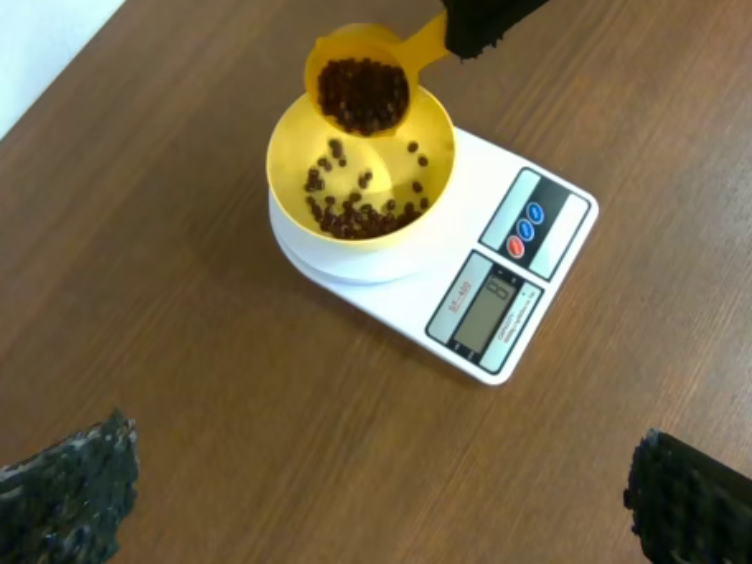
What planar nudge makes the fingers point straight at the yellow scoop located at (363, 42)?
The alignment correction needed for the yellow scoop located at (363, 42) in the gripper's frame is 0.02 m left and 0.05 m up.
Along the line the hand is pointing, how far ahead of the fingertips does the display lie?
The fingertips would draw even with the display after a forward move of 0.23 m.
Along the gripper's forward direction, how far do the fingertips have left to the yellow scoop located at (363, 42)?
Measured along the approach axis, the fingertips are short of the yellow scoop located at (363, 42) by 0.24 m.
hmm, the display... left of my hand or right?
The display is positioned to the gripper's right.
Still short of the scale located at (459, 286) after the jaws advance 0.34 m straight ahead?
No
Looking at this frame, should the TCP go left to align with the scale?
No
